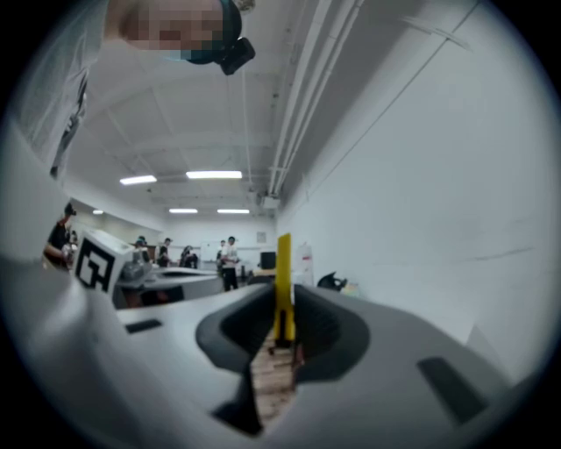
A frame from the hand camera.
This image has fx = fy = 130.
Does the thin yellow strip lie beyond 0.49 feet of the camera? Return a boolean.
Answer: false
